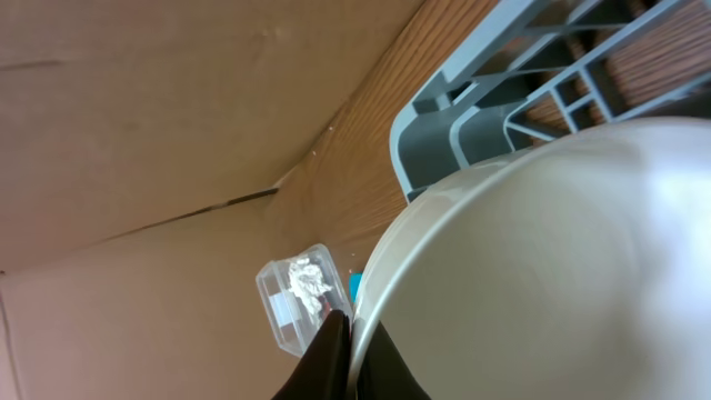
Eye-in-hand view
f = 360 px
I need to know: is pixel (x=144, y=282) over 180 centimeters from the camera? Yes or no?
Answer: No.
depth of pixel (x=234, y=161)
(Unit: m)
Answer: About 0.544 meters from the camera.
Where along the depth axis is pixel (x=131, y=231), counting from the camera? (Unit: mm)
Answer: 908 millimeters from the camera.
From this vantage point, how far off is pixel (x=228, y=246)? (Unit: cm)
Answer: About 103.8 centimeters.
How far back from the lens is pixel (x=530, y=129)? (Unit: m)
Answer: That's 0.222 meters.
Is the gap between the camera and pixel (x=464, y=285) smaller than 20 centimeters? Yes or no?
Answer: Yes.
